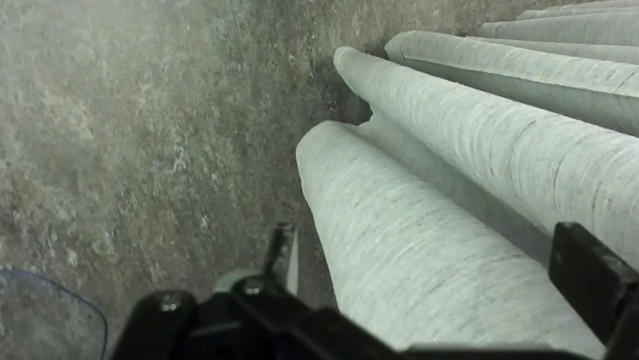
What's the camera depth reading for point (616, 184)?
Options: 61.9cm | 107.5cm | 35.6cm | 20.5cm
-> 20.5cm
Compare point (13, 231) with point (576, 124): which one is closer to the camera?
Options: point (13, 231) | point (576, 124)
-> point (576, 124)
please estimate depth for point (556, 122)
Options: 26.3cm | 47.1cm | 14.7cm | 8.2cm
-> 26.3cm
